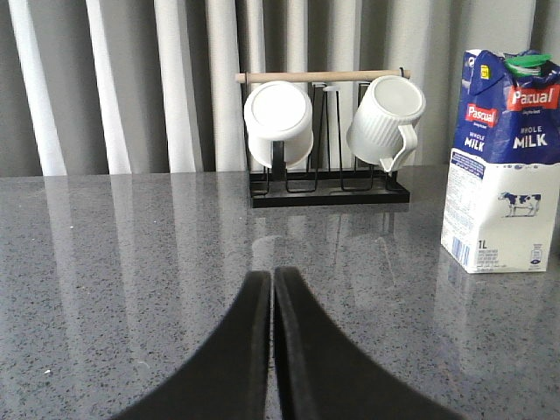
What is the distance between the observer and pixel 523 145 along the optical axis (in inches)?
14.38

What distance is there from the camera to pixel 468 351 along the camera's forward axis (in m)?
0.305

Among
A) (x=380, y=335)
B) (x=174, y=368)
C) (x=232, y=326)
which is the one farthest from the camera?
(x=380, y=335)

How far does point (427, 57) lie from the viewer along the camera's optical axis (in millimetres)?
727

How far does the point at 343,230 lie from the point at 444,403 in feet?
0.858

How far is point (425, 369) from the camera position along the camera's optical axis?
28.9 centimetres

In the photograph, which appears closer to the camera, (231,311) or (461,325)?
(231,311)

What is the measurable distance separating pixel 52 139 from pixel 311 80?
0.459 metres

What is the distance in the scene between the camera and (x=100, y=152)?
0.782 meters

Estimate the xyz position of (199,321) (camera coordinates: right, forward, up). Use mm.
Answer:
(-65, 343, -104)

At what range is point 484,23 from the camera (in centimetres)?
74.3

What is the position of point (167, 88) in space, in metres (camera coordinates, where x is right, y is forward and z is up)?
(-0.189, 0.720, 0.170)

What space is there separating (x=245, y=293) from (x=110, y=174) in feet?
2.404

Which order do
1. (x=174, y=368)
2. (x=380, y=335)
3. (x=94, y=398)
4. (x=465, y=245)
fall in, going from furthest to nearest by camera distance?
1. (x=465, y=245)
2. (x=380, y=335)
3. (x=174, y=368)
4. (x=94, y=398)

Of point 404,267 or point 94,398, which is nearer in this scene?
point 94,398

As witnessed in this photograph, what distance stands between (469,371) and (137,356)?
0.227m

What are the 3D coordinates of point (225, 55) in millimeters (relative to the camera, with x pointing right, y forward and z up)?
(-89, 696, 219)

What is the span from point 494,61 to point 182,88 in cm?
49.7

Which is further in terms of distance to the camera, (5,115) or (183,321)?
(5,115)

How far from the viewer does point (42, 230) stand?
528 millimetres

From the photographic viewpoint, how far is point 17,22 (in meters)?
0.680

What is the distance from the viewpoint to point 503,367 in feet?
0.950

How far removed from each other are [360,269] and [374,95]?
22.7 centimetres
